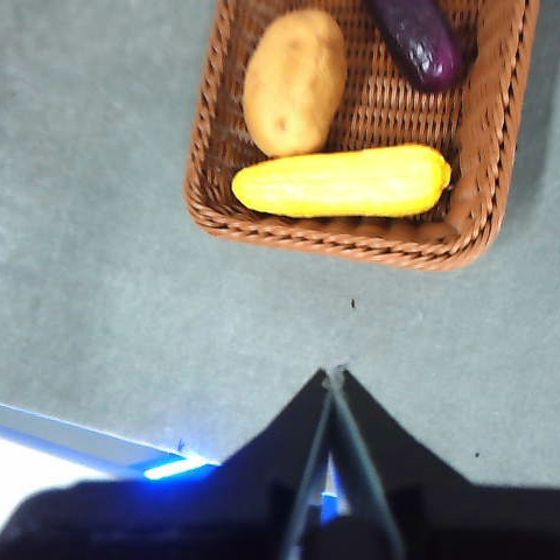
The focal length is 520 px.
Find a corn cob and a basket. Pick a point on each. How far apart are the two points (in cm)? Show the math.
Corn cob: at (342, 181), depth ≈ 31.1 cm
Basket: at (342, 244), depth ≈ 30.5 cm
Difference across the image ≈ 3.8 cm
Depth difference = 31.1 − 30.5 = 0.6 cm
Distance = √(difference across the image² + depth difference²) = √(3.8² + 0.6²) = 3.8 cm
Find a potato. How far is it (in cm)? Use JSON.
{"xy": [294, 81], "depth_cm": 31.1}
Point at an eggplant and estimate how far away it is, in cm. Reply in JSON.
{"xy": [419, 42], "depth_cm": 31.7}
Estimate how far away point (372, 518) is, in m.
0.08
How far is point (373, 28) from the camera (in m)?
0.36
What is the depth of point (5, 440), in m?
0.41
